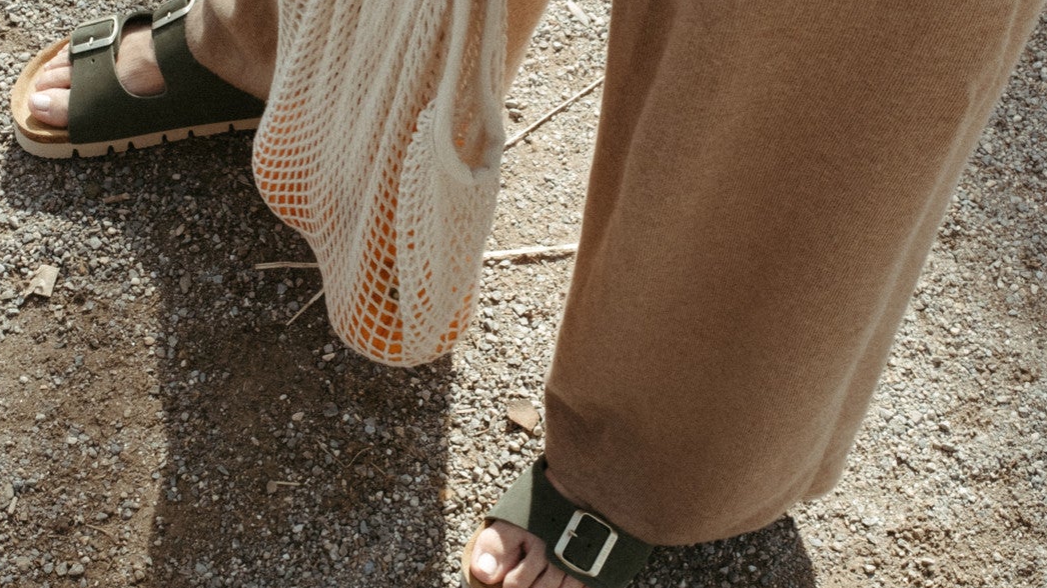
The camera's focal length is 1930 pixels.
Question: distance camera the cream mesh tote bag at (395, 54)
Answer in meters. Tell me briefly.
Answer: About 1.31 m from the camera.

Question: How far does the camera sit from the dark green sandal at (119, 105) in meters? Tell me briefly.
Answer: Close to 1.72 m.

